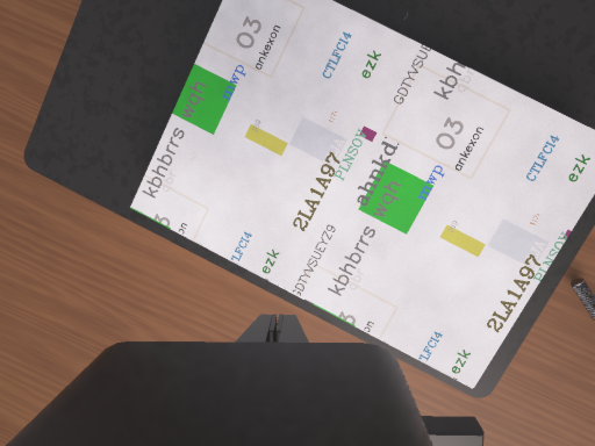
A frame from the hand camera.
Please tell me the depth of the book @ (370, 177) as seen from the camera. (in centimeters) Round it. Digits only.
23
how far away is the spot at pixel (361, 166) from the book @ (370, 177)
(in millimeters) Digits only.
7
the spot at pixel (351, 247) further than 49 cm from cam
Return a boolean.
False
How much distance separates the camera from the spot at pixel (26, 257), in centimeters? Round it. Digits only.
30
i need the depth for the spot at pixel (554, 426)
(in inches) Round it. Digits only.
11
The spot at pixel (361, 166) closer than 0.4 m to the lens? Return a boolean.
True
